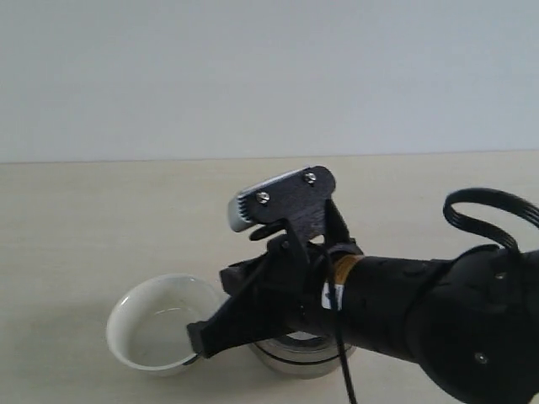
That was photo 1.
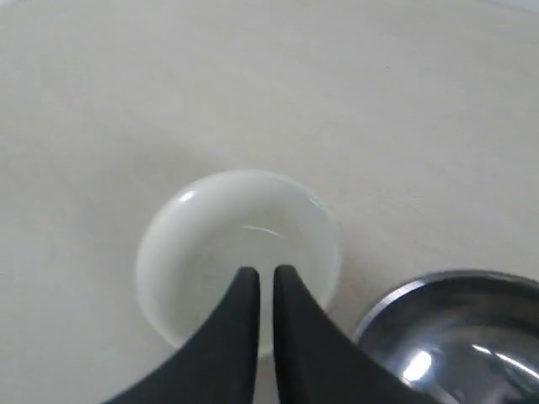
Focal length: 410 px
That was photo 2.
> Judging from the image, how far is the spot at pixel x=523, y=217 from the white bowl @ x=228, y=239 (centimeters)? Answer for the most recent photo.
Approx. 21.2 cm.
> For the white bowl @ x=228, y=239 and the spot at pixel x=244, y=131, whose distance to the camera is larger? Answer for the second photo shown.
The spot at pixel x=244, y=131.
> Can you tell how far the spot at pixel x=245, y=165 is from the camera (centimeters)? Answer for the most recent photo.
Approx. 36.8 cm.
